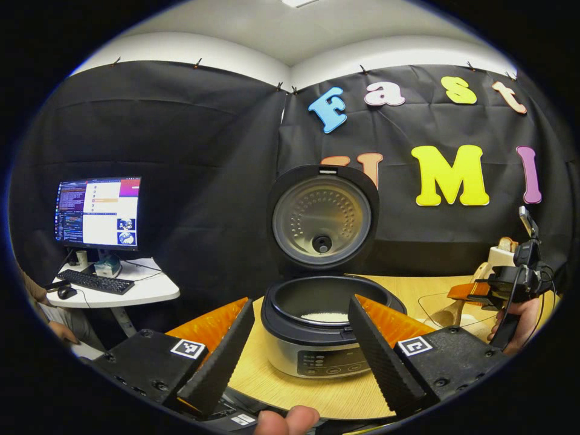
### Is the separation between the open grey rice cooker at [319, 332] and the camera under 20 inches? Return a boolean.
True

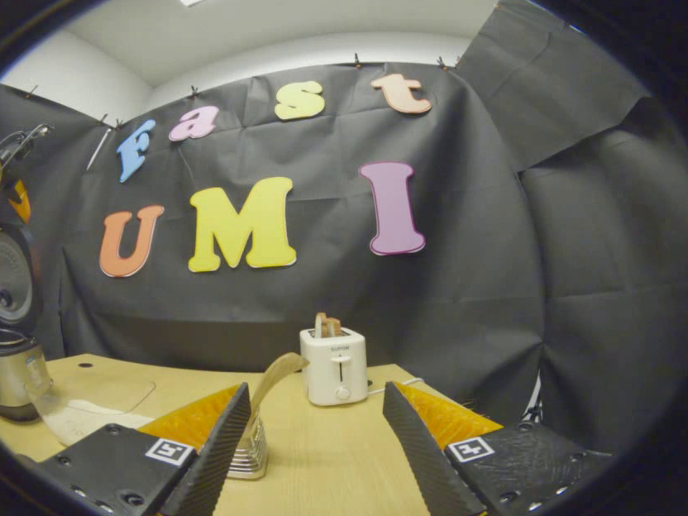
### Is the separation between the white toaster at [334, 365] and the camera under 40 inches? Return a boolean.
True

